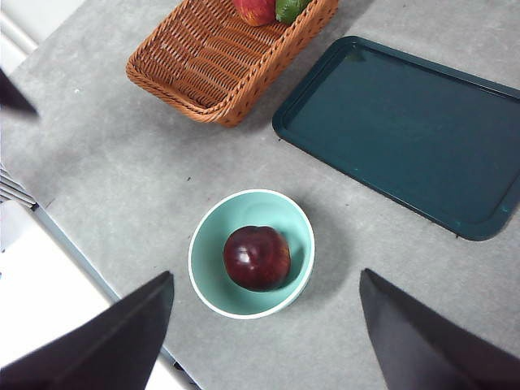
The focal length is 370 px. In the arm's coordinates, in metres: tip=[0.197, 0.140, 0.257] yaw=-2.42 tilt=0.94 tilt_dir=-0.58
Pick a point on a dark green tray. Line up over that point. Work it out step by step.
Dark green tray: at (407, 134)
Spot straight below the gripper: (355, 359)
Gap right in the picture: about 0.079 m
Gap up in the picture: about 0.214 m
Picture right, in the arm's axes = (cos(yaw), sin(yaw)) = (cos(-2.42), sin(-2.42)) = (-0.751, -0.661)
Picture up, in the arm's axes = (-sin(yaw), cos(yaw)) = (0.661, -0.751)
Move = gap right * picture right + gap up * picture up = 0.079 * (-0.751, -0.661) + 0.214 * (0.661, -0.751) = (0.082, -0.213) m
Target = tip + move = (0.197, 0.140) + (0.082, -0.213) = (0.279, -0.073) m
Distance to move = sqrt(0.082^2 + (-0.213)^2) = 0.228 m
Lined up before the move (within 0.02 m)? 0.228 >= 0.02, so no
